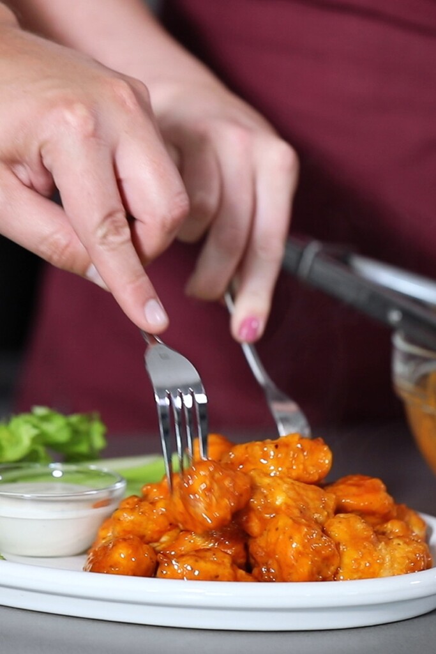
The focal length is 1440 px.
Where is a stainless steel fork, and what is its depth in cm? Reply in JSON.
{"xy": [176, 403], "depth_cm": 63.7}
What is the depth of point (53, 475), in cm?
72.0
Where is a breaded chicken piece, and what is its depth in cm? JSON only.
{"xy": [283, 457], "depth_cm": 65.2}
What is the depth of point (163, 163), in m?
0.650
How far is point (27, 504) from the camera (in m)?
0.664
